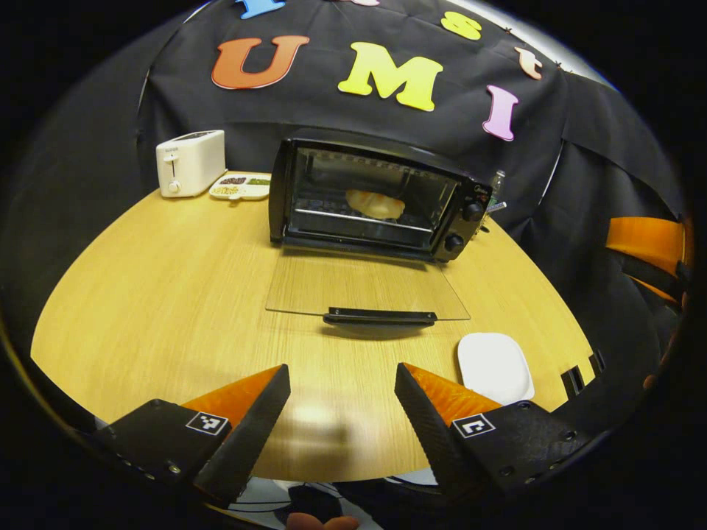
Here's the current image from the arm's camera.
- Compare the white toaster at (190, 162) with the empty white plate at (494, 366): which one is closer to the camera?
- the empty white plate
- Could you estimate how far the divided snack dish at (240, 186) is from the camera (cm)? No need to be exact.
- 47 centimeters
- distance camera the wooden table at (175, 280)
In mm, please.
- 254 millimeters
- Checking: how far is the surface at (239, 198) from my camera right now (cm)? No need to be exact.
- 46 centimeters
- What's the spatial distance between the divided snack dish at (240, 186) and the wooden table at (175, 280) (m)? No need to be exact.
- 0.32 meters
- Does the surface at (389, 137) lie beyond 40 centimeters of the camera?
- yes
